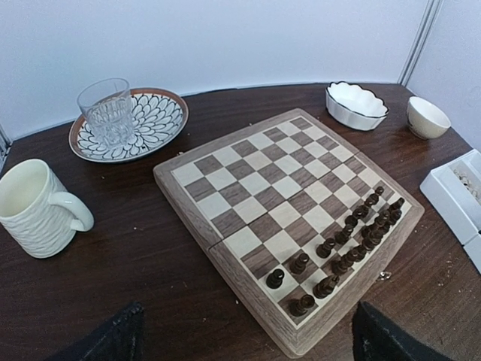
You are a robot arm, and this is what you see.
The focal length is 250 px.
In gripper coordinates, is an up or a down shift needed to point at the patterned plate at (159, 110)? For pointing at the patterned plate at (159, 110), the required vertical shift in the tool frame is up.
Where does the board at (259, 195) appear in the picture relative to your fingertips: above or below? The board at (259, 195) appears above the fingertips in the picture.
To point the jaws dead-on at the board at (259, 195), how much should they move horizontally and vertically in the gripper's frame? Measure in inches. The alignment correction needed for the board at (259, 195) in gripper coordinates is 0.5in to the right and 1.9in down.
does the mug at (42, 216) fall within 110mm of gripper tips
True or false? False
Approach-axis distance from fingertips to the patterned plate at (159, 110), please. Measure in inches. 15.2in along the approach axis.
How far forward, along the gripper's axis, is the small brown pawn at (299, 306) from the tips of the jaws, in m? Roughly 0.088m ahead of the tips.
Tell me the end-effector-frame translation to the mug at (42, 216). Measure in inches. The fingertips will meet the mug at (42, 216) after a gripper-frame move of 8.9in to the left, 1.2in down and 4.6in forward.
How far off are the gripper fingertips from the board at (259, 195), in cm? Distance is 22.2cm.
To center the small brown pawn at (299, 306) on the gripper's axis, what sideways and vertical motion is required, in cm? Move the gripper 4.6cm to the right and 10.2cm down.
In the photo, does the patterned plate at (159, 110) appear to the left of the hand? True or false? True
